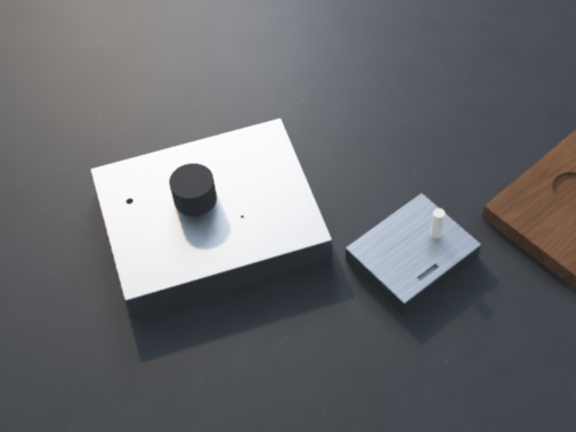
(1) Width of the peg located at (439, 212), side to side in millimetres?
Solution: 11
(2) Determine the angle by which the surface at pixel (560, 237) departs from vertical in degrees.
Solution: 90
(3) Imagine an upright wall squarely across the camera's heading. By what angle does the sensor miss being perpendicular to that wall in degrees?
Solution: 36
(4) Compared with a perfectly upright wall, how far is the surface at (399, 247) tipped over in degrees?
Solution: 90
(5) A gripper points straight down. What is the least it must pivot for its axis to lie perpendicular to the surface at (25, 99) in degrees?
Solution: 0
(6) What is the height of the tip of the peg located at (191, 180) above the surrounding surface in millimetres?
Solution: 30
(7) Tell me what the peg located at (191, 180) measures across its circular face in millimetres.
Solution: 45
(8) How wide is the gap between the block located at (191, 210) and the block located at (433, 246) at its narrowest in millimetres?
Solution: 13
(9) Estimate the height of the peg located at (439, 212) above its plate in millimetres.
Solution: 35
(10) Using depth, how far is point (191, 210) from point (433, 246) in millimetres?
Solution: 243
